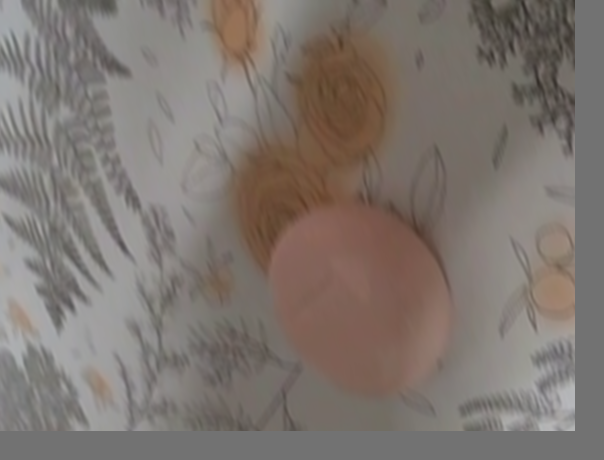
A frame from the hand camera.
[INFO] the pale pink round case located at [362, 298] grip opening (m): 0.049
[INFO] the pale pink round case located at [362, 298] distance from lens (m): 0.183
